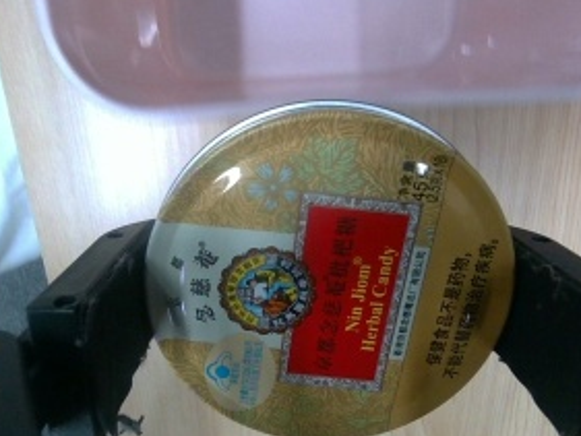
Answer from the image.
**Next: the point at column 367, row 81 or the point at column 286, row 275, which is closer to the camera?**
The point at column 286, row 275.

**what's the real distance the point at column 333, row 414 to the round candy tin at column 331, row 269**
3.2 cm.

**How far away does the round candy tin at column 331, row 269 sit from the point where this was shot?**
8.1 cm.

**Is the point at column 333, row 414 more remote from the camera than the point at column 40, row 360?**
Yes.

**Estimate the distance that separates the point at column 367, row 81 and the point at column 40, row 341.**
20.9 cm.

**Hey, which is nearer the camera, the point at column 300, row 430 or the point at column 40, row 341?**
The point at column 40, row 341.

